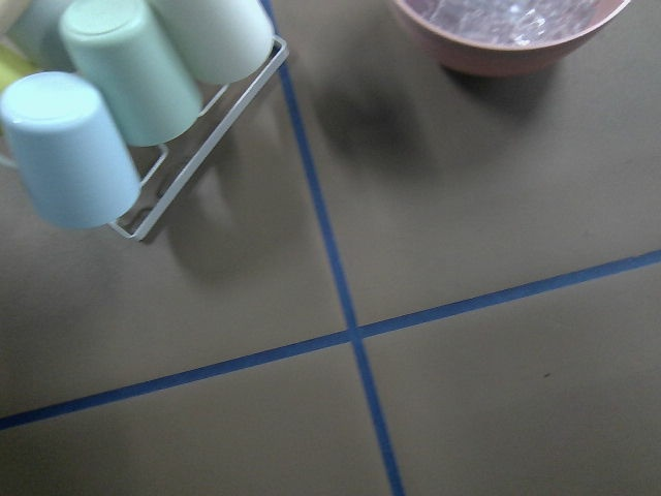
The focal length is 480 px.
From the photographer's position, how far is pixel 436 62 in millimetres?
431

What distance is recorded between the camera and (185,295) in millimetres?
415

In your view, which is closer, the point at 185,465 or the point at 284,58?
the point at 185,465

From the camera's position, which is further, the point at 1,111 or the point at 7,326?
the point at 7,326

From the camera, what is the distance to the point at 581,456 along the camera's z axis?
359 mm

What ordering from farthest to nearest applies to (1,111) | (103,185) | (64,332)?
(64,332) > (103,185) > (1,111)

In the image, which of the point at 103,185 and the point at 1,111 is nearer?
the point at 1,111

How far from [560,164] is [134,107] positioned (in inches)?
13.10

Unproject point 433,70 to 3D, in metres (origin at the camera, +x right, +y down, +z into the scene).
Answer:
(0.091, -0.161, 0.430)

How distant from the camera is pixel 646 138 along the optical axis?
0.399m

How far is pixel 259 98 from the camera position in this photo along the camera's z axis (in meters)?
0.443

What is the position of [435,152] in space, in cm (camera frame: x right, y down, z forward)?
(9.0, -8.5, 41.6)

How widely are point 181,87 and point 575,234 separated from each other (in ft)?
1.055

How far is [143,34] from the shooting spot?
11.29 inches

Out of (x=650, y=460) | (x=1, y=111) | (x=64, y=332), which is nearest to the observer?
(x=1, y=111)

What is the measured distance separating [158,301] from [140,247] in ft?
0.170

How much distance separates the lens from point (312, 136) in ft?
1.411

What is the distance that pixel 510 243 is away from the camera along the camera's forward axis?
0.394 meters

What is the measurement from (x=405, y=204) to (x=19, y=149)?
0.921 feet

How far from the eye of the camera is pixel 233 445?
0.387 m

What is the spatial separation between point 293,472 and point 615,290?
29.1 cm

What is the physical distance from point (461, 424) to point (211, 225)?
0.264 meters

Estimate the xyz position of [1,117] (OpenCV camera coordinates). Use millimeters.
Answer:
(-196, -80, 284)
